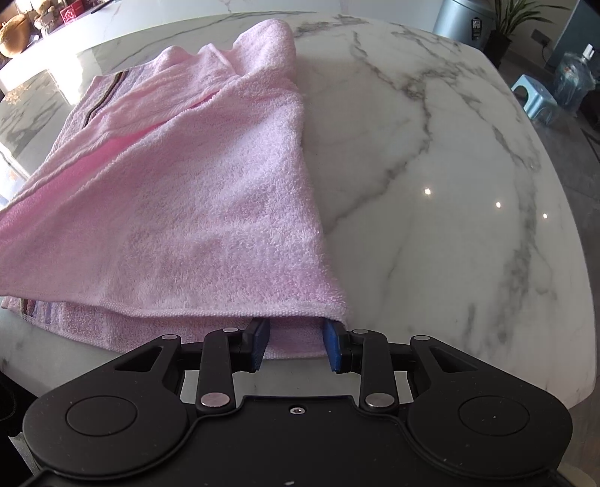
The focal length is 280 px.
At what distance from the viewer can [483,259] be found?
18.3 cm

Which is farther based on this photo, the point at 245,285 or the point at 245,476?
the point at 245,285

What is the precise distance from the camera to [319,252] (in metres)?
0.140

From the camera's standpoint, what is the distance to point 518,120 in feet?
0.842

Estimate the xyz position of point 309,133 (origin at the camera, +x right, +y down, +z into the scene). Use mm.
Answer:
(7, -102, 218)

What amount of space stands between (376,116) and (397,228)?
0.385 ft

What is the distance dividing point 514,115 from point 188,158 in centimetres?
39.3

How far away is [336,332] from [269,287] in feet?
0.150

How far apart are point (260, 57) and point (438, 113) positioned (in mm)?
185

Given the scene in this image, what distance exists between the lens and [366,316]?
0.166 meters

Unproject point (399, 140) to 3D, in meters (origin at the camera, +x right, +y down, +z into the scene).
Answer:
(0.086, -0.101, 0.219)

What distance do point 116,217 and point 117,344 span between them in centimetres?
8.2

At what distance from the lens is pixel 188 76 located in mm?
198

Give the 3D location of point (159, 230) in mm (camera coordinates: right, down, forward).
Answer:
(-84, -15, 152)

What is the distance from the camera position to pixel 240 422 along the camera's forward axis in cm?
5.1

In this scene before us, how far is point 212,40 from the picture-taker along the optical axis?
287mm

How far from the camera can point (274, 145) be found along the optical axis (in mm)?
167

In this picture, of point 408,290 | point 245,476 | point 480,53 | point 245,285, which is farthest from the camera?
point 480,53

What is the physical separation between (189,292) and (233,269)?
27 mm

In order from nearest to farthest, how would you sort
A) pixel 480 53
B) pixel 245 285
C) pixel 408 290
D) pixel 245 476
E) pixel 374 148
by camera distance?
1. pixel 245 476
2. pixel 245 285
3. pixel 408 290
4. pixel 374 148
5. pixel 480 53

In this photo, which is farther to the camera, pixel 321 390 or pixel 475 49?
pixel 475 49

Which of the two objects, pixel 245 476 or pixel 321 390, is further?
pixel 321 390

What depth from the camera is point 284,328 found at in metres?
0.136
